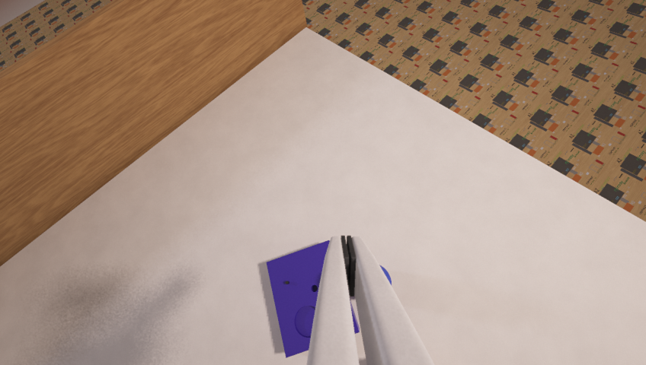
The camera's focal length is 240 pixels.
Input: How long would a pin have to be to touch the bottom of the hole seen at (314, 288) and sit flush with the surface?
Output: ~0.019 meters
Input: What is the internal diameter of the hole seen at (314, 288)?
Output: ~0.010 meters
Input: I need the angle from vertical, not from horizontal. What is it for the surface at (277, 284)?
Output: ~90 deg
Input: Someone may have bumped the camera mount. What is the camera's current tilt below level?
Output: ~66 deg
